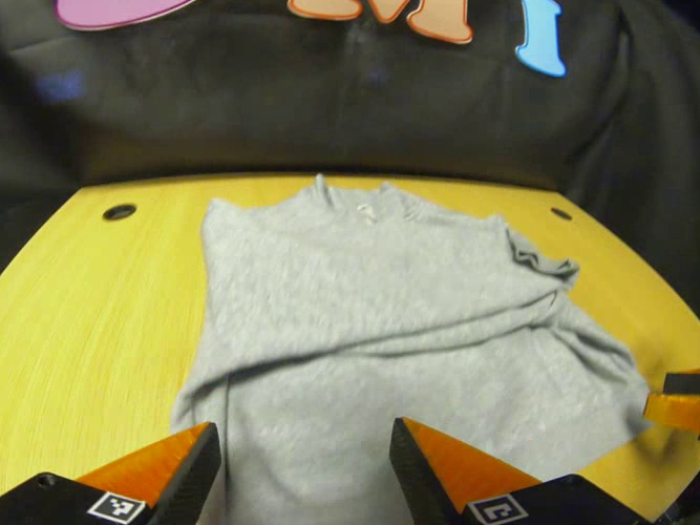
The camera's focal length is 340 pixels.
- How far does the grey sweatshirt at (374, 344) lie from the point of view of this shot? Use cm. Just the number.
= 25.5
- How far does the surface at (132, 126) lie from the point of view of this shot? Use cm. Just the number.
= 39.5
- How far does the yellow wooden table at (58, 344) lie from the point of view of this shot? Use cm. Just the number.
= 18.9
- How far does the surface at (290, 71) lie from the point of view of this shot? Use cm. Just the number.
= 41.4
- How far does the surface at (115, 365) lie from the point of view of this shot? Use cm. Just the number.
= 18.9
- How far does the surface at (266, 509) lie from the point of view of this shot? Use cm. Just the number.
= 13.3
